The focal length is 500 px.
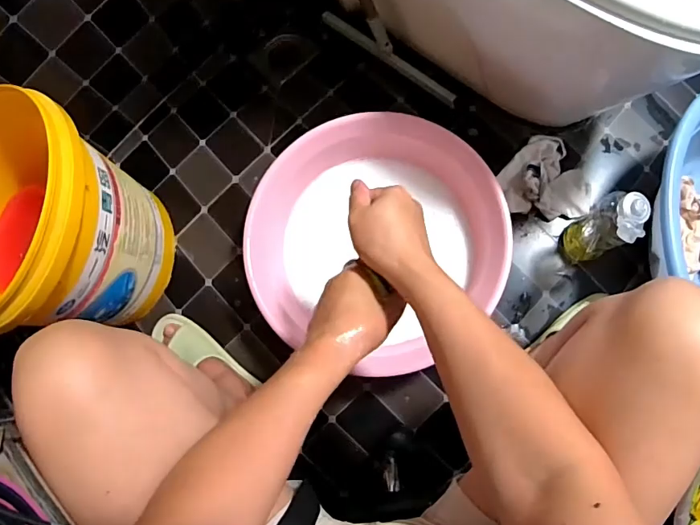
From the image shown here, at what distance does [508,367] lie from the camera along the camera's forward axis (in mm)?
330

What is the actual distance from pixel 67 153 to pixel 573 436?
21.53 inches

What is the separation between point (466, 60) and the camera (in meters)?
0.683

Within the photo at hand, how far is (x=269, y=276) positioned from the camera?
0.678 meters

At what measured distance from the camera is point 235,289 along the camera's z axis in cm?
77.7

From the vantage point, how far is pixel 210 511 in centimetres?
30.1

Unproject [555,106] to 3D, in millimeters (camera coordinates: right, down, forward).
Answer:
(315, -237, 686)

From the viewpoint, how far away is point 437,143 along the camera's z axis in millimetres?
640

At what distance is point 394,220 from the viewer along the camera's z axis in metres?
0.429

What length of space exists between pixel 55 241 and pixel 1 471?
23.28 inches

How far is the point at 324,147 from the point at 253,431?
0.428 m

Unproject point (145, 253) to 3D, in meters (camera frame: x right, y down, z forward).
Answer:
(-0.298, -0.011, 0.682)

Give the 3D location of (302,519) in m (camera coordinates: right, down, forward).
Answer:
(-0.045, 0.241, 0.417)

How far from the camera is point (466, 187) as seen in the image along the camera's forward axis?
25.45 inches

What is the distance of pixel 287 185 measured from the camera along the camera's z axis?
67.4 cm
